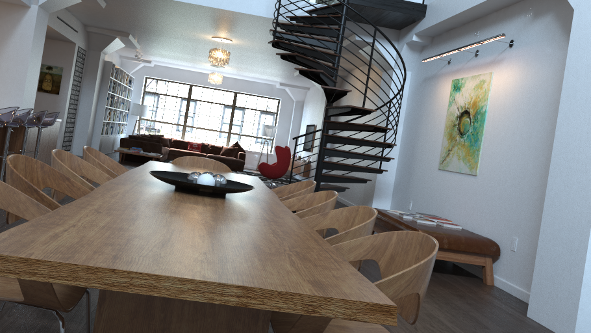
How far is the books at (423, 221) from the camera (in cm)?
645.1
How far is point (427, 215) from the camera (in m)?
7.083
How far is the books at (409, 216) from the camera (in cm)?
670.8
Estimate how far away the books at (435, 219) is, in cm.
678.6
